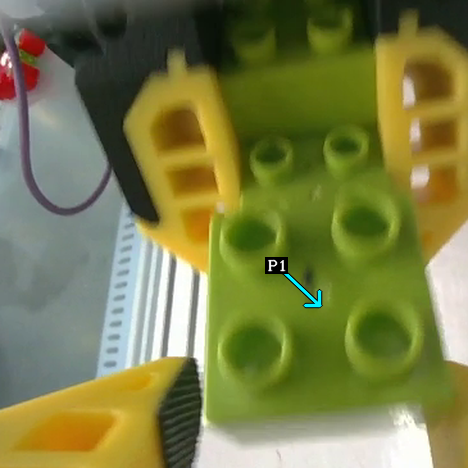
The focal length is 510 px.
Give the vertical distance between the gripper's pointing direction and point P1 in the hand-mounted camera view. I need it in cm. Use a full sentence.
The TCP, moving up or down in the tool frame to center on point P1, needs to go 2.2 centimeters up.
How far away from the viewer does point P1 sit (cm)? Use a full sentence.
Looking through the camera, point P1 is about 8.0 centimeters away.
